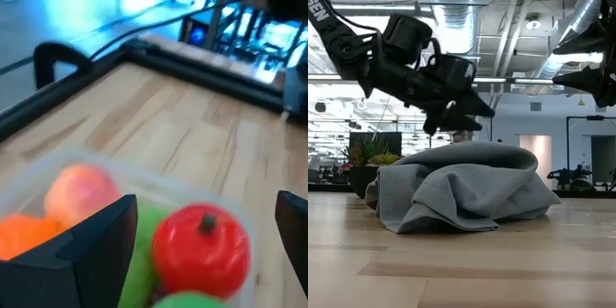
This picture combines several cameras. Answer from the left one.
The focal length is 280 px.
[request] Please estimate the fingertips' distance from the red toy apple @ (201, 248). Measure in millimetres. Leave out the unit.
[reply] 45
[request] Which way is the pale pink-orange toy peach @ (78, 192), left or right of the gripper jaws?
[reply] left
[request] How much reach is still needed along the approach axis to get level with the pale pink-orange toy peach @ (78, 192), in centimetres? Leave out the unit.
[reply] 6.4
